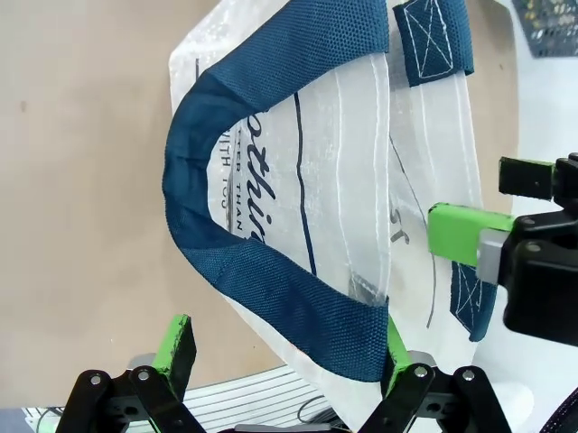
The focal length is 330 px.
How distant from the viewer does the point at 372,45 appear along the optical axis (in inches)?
3.53

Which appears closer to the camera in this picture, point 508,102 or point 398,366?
point 398,366

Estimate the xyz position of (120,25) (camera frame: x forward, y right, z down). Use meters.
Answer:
(0.268, -0.191, -0.227)

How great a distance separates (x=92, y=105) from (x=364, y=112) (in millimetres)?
316

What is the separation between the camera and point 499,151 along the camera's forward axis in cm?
58.9

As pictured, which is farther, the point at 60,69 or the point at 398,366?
the point at 60,69

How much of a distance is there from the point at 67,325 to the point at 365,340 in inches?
15.54

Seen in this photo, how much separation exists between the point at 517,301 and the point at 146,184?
1.164 feet

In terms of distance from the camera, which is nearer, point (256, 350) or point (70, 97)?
point (70, 97)

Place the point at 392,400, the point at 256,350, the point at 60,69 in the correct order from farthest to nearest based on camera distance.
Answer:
the point at 256,350 → the point at 60,69 → the point at 392,400

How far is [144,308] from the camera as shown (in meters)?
0.38

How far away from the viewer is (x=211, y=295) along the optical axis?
411 mm

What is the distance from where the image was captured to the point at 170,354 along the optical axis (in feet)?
0.35

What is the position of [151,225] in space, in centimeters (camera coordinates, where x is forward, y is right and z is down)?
(35.3, -16.7, -0.9)

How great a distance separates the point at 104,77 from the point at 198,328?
1.103 feet

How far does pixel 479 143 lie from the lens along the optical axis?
549 mm

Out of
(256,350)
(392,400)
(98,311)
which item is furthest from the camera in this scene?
(256,350)

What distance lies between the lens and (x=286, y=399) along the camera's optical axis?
73.6cm

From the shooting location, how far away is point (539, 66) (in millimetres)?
555

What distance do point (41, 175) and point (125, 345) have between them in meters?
0.24

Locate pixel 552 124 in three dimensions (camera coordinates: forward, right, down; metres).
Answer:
(0.572, 0.610, -0.261)

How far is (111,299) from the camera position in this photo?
0.35 meters

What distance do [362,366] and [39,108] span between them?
38.3cm
